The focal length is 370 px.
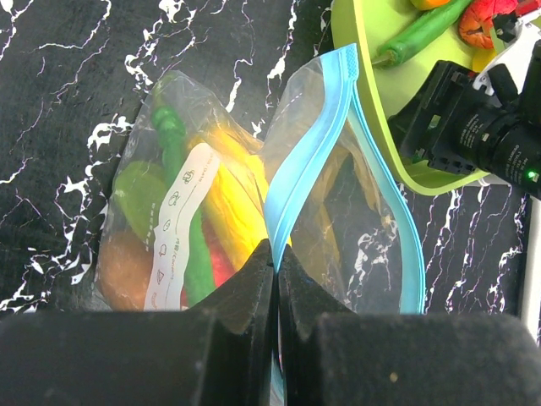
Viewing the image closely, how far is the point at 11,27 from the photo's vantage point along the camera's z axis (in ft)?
0.99

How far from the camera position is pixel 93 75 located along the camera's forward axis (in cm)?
32.9

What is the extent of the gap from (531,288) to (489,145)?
405 mm

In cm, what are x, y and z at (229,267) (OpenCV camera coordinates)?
(-2.4, 3.8, 21.6)

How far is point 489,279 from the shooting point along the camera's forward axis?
569 millimetres

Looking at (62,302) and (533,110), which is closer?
(533,110)

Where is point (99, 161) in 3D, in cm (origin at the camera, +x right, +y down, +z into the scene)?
(-15.5, -3.7, 33.5)

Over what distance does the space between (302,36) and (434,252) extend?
34.3 cm

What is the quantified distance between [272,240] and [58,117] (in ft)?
0.92

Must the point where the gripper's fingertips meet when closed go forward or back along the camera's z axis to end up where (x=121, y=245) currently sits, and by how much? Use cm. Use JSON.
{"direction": "forward", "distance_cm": 18.4}

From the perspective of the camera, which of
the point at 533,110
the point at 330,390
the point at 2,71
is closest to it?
the point at 330,390

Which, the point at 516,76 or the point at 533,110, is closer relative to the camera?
the point at 533,110

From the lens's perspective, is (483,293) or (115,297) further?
(483,293)

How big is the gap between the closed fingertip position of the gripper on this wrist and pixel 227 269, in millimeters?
75

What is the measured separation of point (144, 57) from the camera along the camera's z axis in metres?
0.34

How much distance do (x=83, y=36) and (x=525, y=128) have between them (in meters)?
0.38

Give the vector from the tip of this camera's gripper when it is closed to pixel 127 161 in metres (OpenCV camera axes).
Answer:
(-0.130, -0.057, 0.182)

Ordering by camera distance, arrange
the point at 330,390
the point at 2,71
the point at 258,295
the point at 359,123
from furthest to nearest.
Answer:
the point at 2,71 > the point at 359,123 > the point at 258,295 > the point at 330,390

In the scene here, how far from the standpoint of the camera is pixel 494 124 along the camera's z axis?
1.029 feet

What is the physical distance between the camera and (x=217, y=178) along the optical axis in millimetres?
229

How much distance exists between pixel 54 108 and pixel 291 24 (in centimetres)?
25.3

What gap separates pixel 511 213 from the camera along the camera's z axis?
1.903 ft

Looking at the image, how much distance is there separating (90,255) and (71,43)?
0.614ft

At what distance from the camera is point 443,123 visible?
0.35 meters

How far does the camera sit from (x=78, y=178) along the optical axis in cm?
33.0

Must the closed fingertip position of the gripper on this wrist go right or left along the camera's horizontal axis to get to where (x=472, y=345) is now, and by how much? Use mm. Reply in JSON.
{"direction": "right", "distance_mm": 16}

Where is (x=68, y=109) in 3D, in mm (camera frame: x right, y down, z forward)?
(-177, -82, 323)
